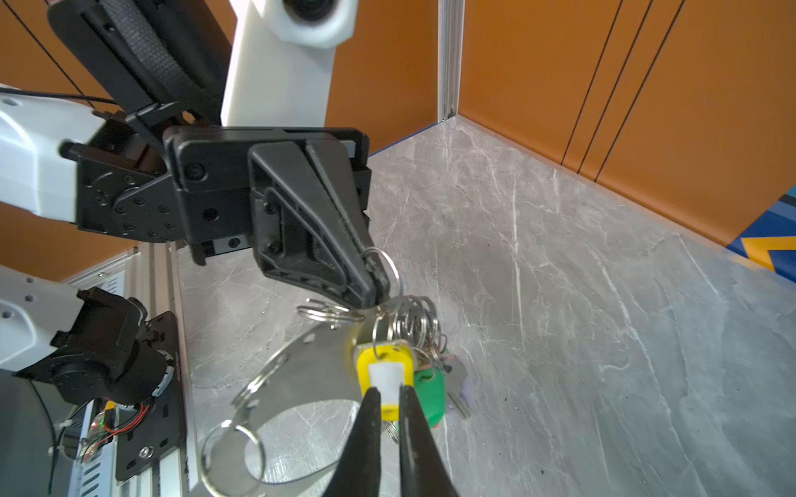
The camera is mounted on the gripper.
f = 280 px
The yellow tag seen at (386, 359) within 0.93 inches of the fingers' ends? (yes/no)
=> yes
Is the gripper lined up with the keys seen at (430, 387) to within 0.4 inches? (yes/no)
=> no
